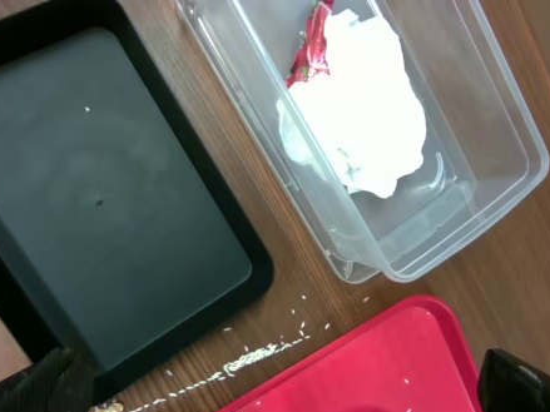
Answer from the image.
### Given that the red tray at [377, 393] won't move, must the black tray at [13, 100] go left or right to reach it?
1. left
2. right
2. right

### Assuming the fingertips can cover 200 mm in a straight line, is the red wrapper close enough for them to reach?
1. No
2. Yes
1. No

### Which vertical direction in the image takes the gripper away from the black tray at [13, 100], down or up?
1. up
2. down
2. down

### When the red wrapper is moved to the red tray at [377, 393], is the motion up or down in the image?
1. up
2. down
2. down

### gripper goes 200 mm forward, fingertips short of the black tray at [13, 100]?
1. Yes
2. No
1. Yes

